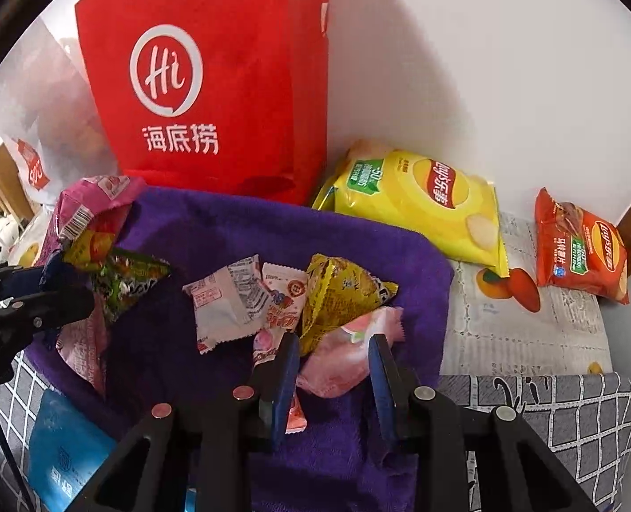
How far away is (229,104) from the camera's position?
0.167m

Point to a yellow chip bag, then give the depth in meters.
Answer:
(422,200), 0.221 meters

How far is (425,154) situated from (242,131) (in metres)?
0.196

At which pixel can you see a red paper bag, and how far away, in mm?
(214, 80), 153 mm

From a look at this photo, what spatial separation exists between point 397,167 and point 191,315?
0.215 m

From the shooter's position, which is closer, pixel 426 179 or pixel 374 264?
pixel 374 264

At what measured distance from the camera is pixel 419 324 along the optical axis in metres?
0.163

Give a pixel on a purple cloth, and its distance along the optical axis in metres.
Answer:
(223, 226), 0.239 metres

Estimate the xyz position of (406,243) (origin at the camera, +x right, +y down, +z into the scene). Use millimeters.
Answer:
(69, -10, 201)

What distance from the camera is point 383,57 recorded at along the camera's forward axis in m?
0.205

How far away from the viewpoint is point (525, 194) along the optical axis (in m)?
0.261

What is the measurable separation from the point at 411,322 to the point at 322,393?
0.074 metres

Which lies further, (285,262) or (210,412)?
(285,262)

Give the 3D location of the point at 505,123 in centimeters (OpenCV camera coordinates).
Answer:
(19.5, -14.4, 21.1)

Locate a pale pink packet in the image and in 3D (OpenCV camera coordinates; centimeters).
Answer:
[342, 360], at (1.3, 5.4, 13.4)

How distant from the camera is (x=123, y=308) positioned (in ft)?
0.546

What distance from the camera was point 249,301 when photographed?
0.176 m

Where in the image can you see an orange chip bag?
(581, 250)

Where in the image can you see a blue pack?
(63, 452)

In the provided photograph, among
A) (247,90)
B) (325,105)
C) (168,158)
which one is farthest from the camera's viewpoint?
(325,105)

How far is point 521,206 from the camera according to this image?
27.3cm

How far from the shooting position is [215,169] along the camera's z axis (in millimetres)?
217

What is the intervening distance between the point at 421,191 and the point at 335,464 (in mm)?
221
